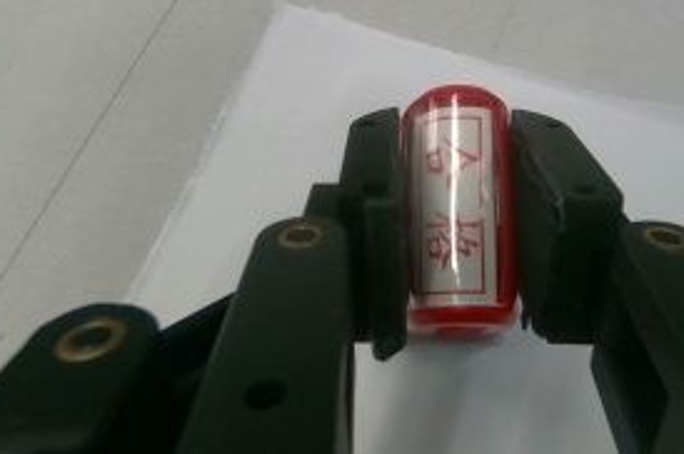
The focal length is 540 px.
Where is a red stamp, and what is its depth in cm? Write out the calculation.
Position in the image: (455, 210)
Edges: (456, 85), (463, 335)
Size in the image = √((463 − 456)² + (335 − 85)²) = 250 px
Real size ≈ 4.7 cm
Depth = focal length × real size / size in the image = 540 × 4.7 / 250 = 10.2 cm
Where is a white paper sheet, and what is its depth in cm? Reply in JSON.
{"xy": [665, 188], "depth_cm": 13.8}
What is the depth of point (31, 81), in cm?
15.0
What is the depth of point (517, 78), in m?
0.15
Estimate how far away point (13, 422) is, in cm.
5.1
